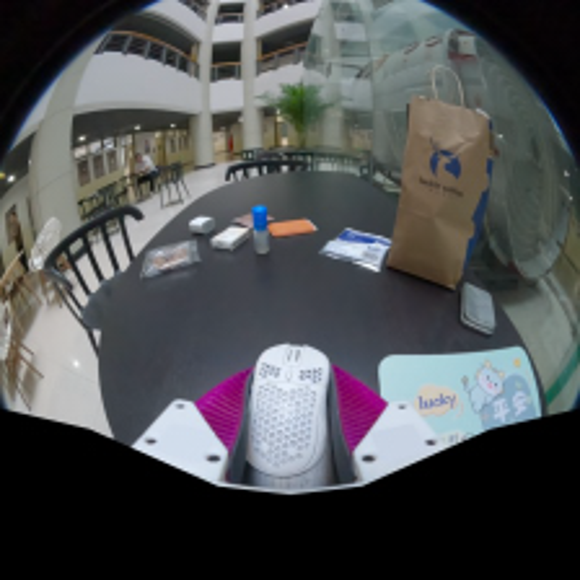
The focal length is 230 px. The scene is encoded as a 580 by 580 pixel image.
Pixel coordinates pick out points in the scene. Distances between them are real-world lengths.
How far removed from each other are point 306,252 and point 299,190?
1.618 ft

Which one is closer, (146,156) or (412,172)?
(412,172)

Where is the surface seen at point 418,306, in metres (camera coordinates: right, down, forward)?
(0.176, 0.024, 0.276)

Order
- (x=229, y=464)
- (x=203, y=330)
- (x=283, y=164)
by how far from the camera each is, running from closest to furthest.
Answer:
(x=229, y=464) < (x=203, y=330) < (x=283, y=164)

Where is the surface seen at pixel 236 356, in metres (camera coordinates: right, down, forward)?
(-0.056, 0.070, 0.226)

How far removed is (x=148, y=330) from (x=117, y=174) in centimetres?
673.8

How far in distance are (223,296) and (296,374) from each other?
20.8 cm

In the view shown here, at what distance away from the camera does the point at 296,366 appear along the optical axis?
12.9 cm

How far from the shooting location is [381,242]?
0.42 metres

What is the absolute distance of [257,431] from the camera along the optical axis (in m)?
0.10

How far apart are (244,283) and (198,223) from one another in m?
0.25

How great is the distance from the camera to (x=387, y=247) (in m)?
0.41

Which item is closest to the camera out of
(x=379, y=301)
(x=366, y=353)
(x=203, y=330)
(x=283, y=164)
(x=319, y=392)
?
(x=319, y=392)

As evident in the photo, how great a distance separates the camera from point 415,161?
0.777 ft

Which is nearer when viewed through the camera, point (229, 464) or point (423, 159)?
point (229, 464)

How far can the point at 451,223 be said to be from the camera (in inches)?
9.84

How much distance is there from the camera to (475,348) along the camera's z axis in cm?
20.7

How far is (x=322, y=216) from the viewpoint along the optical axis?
54.6cm

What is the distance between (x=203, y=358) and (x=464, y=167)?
15.73 inches

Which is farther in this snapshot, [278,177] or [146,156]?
[146,156]

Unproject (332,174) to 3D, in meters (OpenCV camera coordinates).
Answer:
(0.230, -0.623, 1.109)

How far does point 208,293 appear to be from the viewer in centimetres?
31.1

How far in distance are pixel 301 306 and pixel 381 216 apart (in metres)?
0.43
